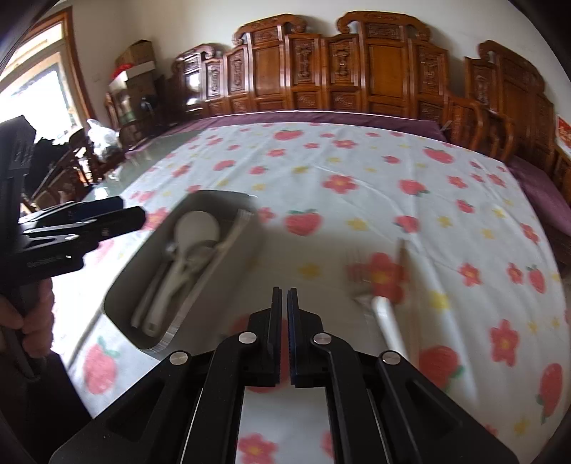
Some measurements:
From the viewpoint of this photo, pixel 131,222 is 13 centimetres away.
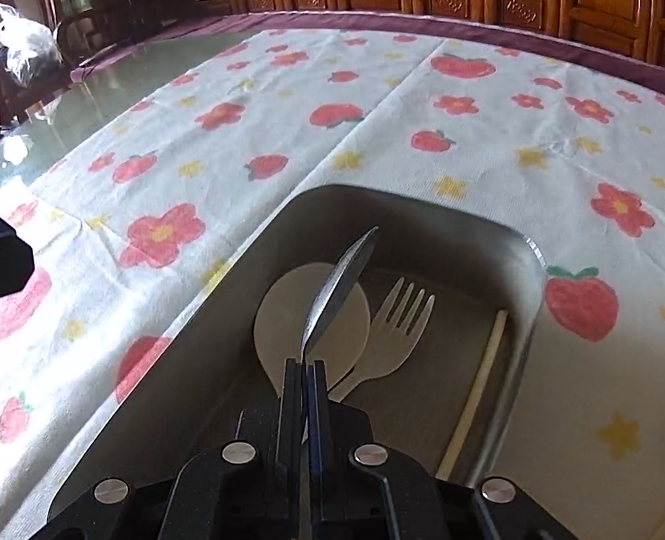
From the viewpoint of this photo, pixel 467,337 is 19 centimetres away.
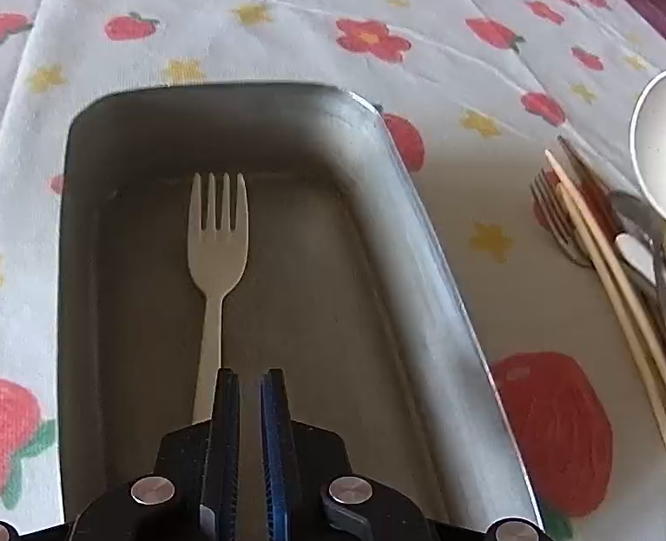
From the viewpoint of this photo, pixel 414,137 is 29 centimetres away.
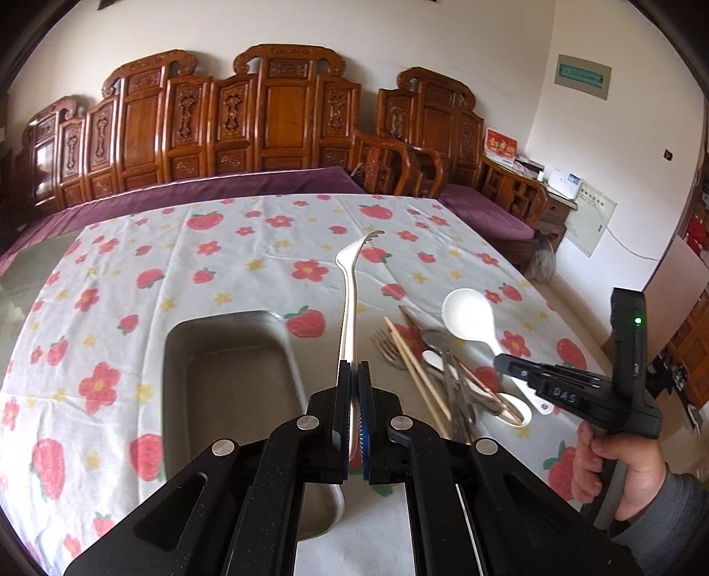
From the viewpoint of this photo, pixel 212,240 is 43 centimetres away.
